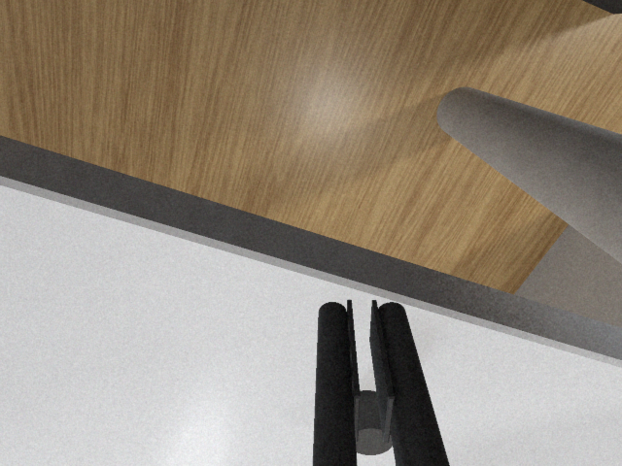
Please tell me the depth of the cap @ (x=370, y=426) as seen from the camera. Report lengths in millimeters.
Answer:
133 mm
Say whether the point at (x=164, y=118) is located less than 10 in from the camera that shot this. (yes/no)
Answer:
no
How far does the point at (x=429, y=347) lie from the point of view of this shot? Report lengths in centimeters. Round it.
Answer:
13 cm
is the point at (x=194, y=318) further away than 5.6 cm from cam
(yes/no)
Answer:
yes
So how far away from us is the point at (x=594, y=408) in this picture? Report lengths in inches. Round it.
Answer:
6 in
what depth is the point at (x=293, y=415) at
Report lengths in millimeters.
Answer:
157 mm
